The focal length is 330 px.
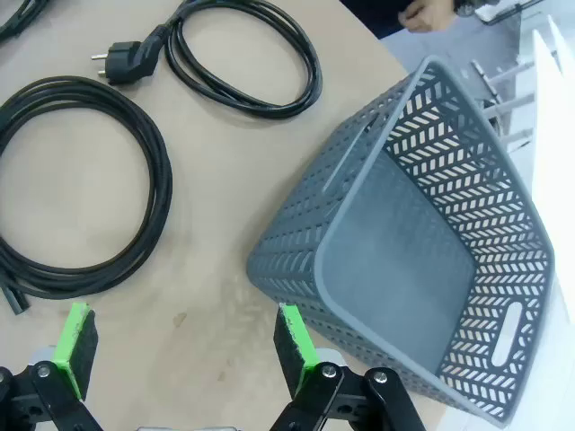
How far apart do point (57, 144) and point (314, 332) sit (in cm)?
27.3

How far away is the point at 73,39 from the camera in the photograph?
8.49 inches

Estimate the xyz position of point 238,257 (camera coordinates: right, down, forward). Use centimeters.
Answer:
(-4.0, 2.9, 26.2)

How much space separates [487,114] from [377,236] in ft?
4.909

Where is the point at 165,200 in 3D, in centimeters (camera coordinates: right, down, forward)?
(-8.9, -1.5, 22.6)

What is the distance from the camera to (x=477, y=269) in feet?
1.323

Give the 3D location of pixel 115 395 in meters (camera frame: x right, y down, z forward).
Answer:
(-0.134, 0.135, 0.202)

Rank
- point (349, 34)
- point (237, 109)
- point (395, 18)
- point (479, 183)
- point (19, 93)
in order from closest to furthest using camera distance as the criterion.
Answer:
point (19, 93), point (237, 109), point (479, 183), point (349, 34), point (395, 18)

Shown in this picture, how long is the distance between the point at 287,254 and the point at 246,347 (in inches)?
4.28

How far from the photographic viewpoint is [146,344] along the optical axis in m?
0.221

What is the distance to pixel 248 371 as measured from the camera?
9.92 inches

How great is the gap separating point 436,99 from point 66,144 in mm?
318

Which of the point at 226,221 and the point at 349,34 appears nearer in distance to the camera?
the point at 226,221

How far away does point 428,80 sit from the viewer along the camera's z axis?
24.7 centimetres

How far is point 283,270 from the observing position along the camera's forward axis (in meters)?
0.193

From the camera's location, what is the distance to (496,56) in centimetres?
226.5

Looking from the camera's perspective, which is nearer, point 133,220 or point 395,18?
point 133,220

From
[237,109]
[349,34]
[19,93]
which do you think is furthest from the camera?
[349,34]

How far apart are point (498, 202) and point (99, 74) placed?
415mm

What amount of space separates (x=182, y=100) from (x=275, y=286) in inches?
6.88

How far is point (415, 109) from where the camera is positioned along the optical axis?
281 mm

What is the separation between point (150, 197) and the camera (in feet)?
0.753

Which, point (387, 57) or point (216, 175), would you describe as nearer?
point (216, 175)
